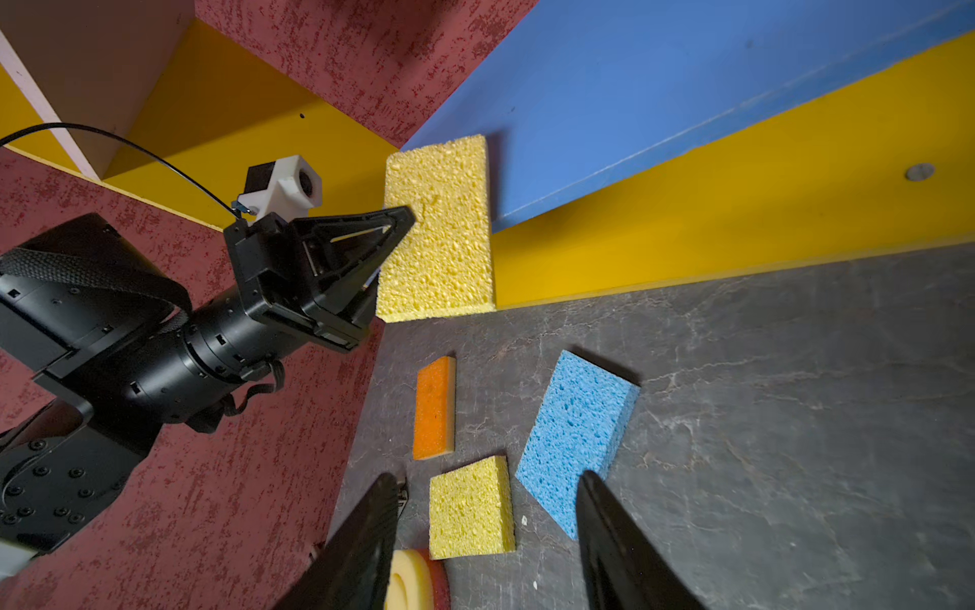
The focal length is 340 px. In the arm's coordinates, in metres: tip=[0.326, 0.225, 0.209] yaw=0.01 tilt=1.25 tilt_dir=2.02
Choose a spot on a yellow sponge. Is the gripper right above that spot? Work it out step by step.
Yellow sponge: pixel (438, 272)
Going straight down, the gripper lands at: (749, 518)
Error right in the image ≈ -0.070 m
Error up in the image ≈ 0.122 m
Image right, in the arm's axes = (cos(yaw), sin(yaw)) = (cos(0.01), sin(0.01)) = (1.000, 0.010)
Image up, in the arm's axes = (-sin(yaw), cos(yaw)) = (-0.010, 1.000)
Move = error right × image right + error up × image up = -0.070 × (1.000, 0.010) + 0.122 × (-0.010, 1.000) = (-0.071, 0.121) m
Target = tip + move = (0.326, 0.225) + (-0.071, 0.121) = (0.255, 0.346) m
Length of the move = √((-0.071)² + 0.121²) = 0.140 m
Lined up (within 0.02 m)? 0.140 ≥ 0.02, so no
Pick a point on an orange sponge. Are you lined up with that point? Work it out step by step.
Orange sponge: pixel (438, 377)
Going straight down, the gripper lands at: (749, 518)
Error right in the image ≈ -0.301 m
Error up in the image ≈ 0.159 m
Image right, in the arm's axes = (cos(yaw), sin(yaw)) = (cos(0.01), sin(0.01)) = (1.000, 0.010)
Image up, in the arm's axes = (-sin(yaw), cos(yaw)) = (-0.010, 1.000)
Move = error right × image right + error up × image up = -0.301 × (1.000, 0.010) + 0.159 × (-0.010, 1.000) = (-0.303, 0.156) m
Target = tip + move = (0.326, 0.225) + (-0.303, 0.156) = (0.023, 0.381) m
Length of the move = √((-0.303)² + 0.156²) = 0.341 m
Lined up (within 0.02 m)? 0.341 ≥ 0.02, so no
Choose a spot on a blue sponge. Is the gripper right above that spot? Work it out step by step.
Blue sponge: pixel (587, 405)
Going straight down, the gripper lands at: (749, 518)
Error right in the image ≈ -0.084 m
Error up in the image ≈ 0.078 m
Image right, in the arm's axes = (cos(yaw), sin(yaw)) = (cos(0.01), sin(0.01)) = (1.000, 0.010)
Image up, in the arm's axes = (-sin(yaw), cos(yaw)) = (-0.010, 1.000)
Move = error right × image right + error up × image up = -0.084 × (1.000, 0.010) + 0.078 × (-0.010, 1.000) = (-0.085, 0.077) m
Target = tip + move = (0.326, 0.225) + (-0.085, 0.077) = (0.241, 0.302) m
Length of the move = √((-0.085)² + 0.077²) = 0.115 m
Lined up (within 0.02 m)? 0.115 ≥ 0.02, so no
